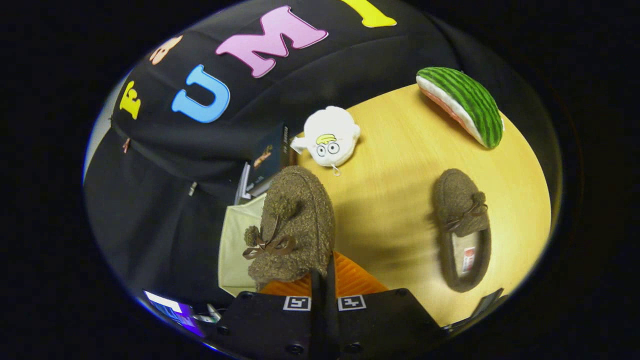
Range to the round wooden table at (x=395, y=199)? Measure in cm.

32.1 cm

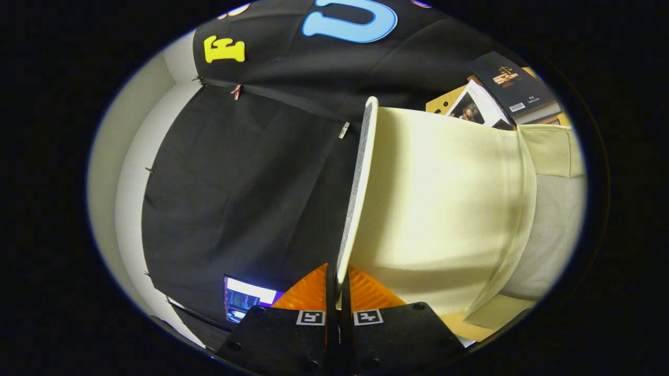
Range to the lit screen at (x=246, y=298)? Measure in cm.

53.9 cm

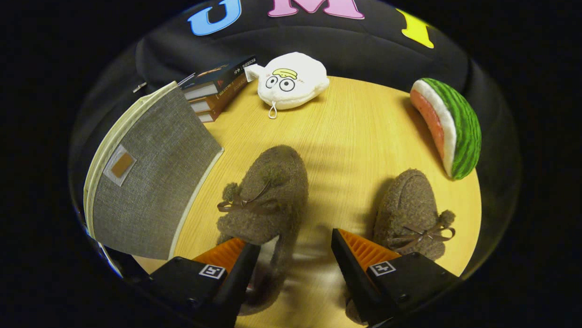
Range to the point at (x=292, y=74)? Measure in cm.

25.8 cm

